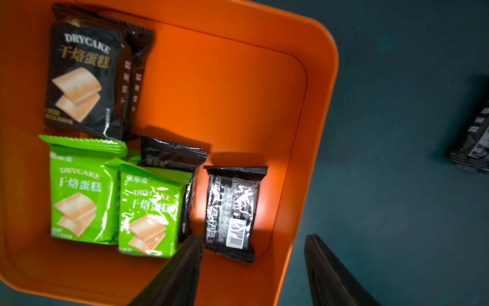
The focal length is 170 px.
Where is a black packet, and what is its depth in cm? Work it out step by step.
Location: (233, 189)
Edges: (235, 167), (235, 259)
Apparent span = 259 - 167 = 92 px
True span ≈ 7.9 cm
Depth = focal length * true span / apparent span = 170 * 7.9 / 92 = 14.6 cm
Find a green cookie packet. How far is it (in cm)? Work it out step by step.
Location: (85, 162)
Edges: (76, 240), (83, 138)
Apparent span = sqrt((83 - 76)^2 + (240 - 138)^2) = 102 px
True span ≈ 7.4 cm
Depth = focal length * true span / apparent span = 170 * 7.4 / 102 = 12.3 cm
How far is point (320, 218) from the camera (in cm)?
16.9
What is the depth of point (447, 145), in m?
0.16
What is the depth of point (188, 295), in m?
0.09
